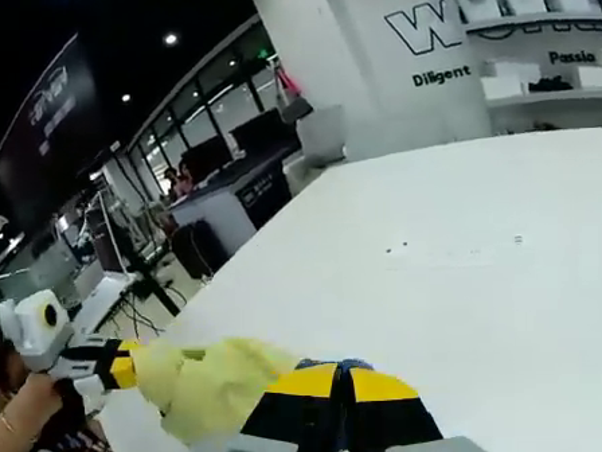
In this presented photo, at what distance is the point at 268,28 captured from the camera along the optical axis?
2.280 m

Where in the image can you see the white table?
[536, 304]

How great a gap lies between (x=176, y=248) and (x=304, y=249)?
7.439 feet

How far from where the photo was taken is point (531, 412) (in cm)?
15.1

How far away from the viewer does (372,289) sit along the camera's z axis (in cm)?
42.2

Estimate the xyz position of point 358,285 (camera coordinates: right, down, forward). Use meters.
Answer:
(0.092, 0.098, 0.448)

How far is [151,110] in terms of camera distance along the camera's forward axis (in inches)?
180.18

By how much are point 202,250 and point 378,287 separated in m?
2.307

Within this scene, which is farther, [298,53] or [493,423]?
[298,53]

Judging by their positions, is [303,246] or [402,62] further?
[402,62]

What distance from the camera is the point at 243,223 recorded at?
2.325 m

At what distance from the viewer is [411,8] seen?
1774 millimetres

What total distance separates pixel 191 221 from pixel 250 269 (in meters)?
2.225

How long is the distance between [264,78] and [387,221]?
11.639 feet

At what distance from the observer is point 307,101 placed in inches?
99.29

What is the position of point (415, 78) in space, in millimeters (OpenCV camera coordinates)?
(979, -1334, 2131)

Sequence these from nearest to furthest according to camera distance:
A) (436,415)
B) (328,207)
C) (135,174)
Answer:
(436,415) → (328,207) → (135,174)

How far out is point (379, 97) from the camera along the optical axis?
239.6cm

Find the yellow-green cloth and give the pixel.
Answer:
(207, 378)
